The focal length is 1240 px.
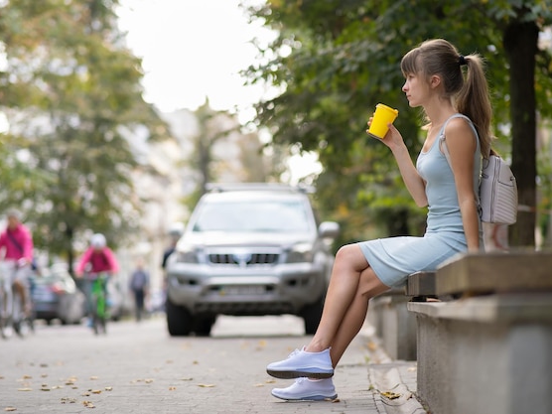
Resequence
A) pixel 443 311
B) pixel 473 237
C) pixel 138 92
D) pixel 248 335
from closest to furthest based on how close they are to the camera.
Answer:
1. pixel 443 311
2. pixel 473 237
3. pixel 248 335
4. pixel 138 92

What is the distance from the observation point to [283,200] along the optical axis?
17.6 m

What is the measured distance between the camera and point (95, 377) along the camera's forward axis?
369 inches

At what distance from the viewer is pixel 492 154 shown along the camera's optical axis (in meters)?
6.31

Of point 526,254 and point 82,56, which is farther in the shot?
point 82,56

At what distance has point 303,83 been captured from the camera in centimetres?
1432

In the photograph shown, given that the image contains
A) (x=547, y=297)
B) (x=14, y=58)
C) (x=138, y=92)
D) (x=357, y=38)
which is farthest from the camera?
(x=138, y=92)

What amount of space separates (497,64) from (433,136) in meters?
8.50

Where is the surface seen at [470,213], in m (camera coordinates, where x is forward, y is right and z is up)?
(5.98, 0.93, -0.03)

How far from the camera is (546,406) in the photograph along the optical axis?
358 centimetres

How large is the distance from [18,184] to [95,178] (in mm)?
18841

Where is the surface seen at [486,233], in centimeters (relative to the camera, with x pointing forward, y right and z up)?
(1524, 258, -33)

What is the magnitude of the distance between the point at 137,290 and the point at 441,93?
30.1 metres

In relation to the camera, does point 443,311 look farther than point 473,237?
No

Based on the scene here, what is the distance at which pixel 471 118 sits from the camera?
6310 millimetres

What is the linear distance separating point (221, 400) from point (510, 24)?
7.48 meters

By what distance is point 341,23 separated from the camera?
49.2 ft

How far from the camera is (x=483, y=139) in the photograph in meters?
6.24

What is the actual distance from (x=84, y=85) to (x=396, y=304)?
16292 millimetres

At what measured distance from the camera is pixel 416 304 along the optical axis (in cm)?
615

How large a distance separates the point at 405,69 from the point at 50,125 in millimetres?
37458

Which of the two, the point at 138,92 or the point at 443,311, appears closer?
the point at 443,311

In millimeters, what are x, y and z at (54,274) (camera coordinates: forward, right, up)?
(32638, -5833, -1775)
